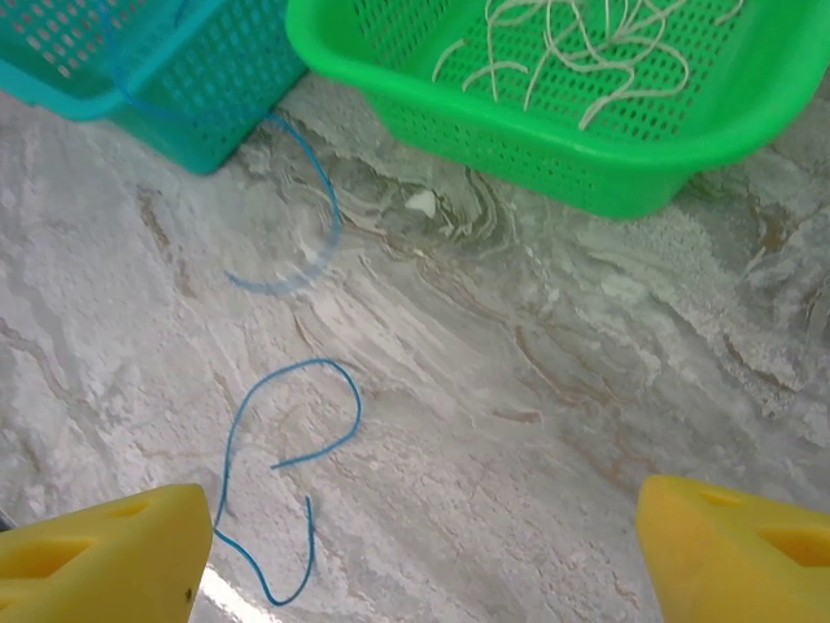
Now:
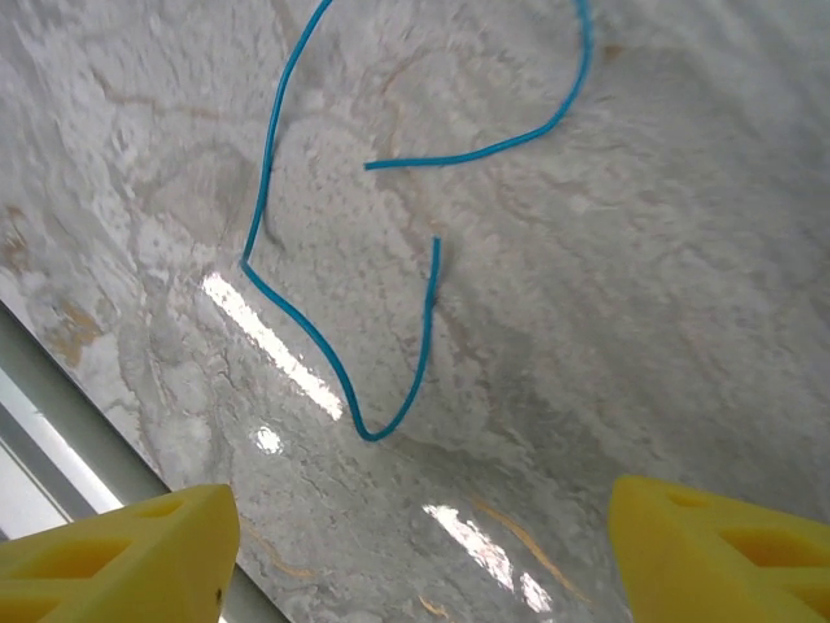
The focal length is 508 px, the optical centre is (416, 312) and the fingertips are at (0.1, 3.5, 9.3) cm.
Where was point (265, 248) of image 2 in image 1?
[227, 519]
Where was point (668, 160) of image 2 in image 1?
[408, 436]
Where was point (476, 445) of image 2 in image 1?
[344, 607]
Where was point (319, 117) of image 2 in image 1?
[250, 446]
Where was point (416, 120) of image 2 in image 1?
[295, 439]
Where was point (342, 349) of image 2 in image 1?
[270, 567]
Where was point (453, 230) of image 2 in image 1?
[318, 490]
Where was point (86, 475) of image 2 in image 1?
out of view
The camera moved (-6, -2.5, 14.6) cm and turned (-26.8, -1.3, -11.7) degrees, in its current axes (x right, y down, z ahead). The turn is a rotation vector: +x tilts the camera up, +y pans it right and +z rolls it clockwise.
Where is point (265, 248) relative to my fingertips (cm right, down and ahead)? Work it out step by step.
In image 1: (227, 519)
Lens distortion: small, but there's too little parallax to triangulate reliably
Depth by eye: about 14.2 cm
Right of the camera = (x - centre x) * depth / focal length = (265 - 416) * 14.2 / 508 = -4.2 cm
Down from the camera = (y - centre y) * depth / focal length = (248 - 312) * 14.2 / 508 = -1.8 cm
From the fingertips = (right, down, depth) - fingertips = (-4.2, -1.8, 14.2) - (0.1, 3.5, 9.3) = (-4.3, -5.3, 4.9) cm
Between the fingers? no
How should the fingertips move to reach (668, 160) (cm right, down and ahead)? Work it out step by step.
In image 1: (408, 436)
Lens distortion: small
Corrected for the turn = (408, 436) rotated by (26.8, 1.3, 11.7) degrees = (419, 193)
Parallax in x = 419 - 668 = -249 px
Pixels from centre = 419 - 416 = 3 px
Depth = (focal length * move right - pixels from centre * move ahead) / parallax = (508 * (-6) - 3 * 14.6) / (-249) = (-3048 - 43.8) / (-249) = -3091.8 / (-249) = 12.4 cm
Right of the camera = (x - centre x) * depth / focal length = (668 - 416) * 12.4 / 508 = 6.2 cm
Down from the camera = (y - centre y) * depth / focal length = (160 - 312) * 12.4 / 508 = -3.7 cm
From the fingertips = (right, down, depth) - fingertips = (6.2, -3.7, 12.4) - (0.1, 3.5, 9.3) = (6.1, -7.2, 3.1) cm
Between the fingers? no
